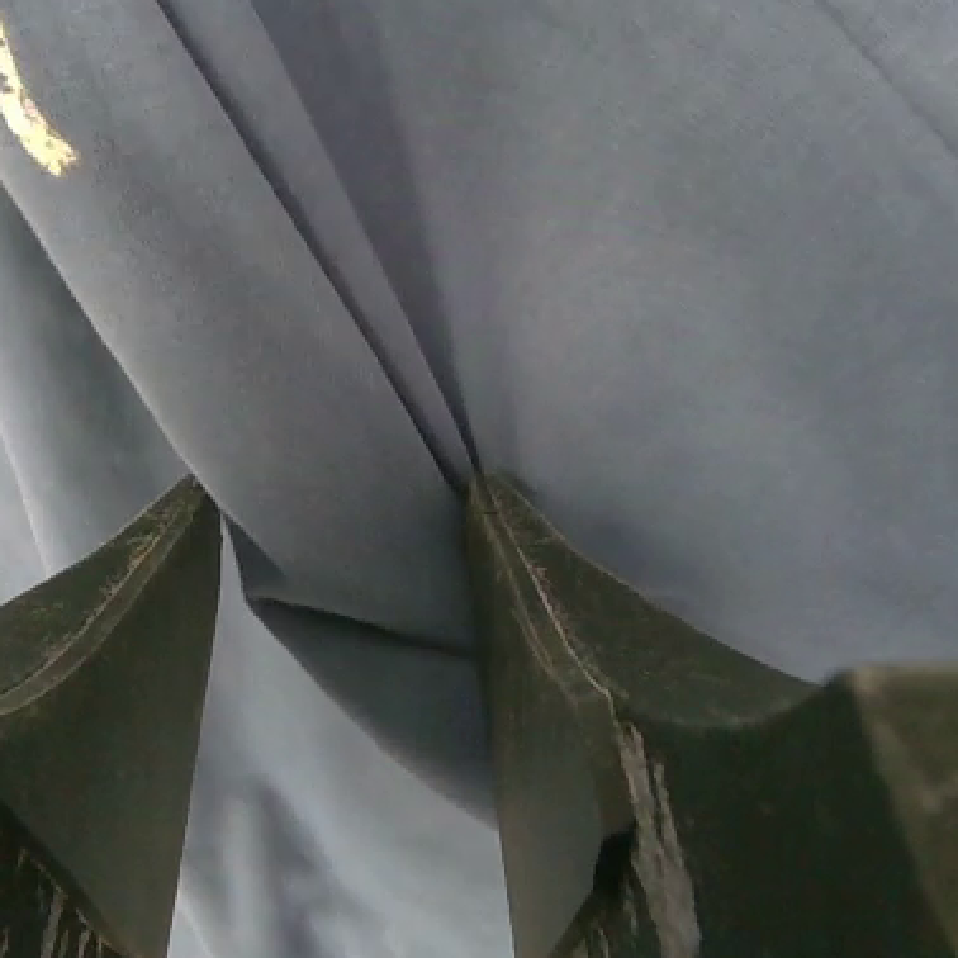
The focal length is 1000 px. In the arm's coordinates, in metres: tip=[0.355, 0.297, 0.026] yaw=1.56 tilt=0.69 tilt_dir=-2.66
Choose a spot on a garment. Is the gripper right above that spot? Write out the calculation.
Garment: pixel (647, 135)
Spot straight below the gripper: (341, 499)
Error right in the picture ≈ 0.040 m
Error up in the picture ≈ 0.053 m
Picture right, in the arm's axes = (cos(yaw), sin(yaw)) = (cos(1.56), sin(1.56)) = (0.011, 1.000)
Picture up, in the arm's axes = (-sin(yaw), cos(yaw)) = (-1.000, 0.011)
Move = error right × picture right + error up × picture up = 0.040 × (0.011, 1.000) + 0.053 × (-1.000, 0.011) = (-0.053, 0.041) m
New position = tip + move = (0.355, 0.297) + (-0.053, 0.041) = (0.302, 0.338) m
Distance to move = √((-0.053)² + 0.041²) = 0.067 m
Lined up (within 0.02 m)? 0.067 ≥ 0.02, so no
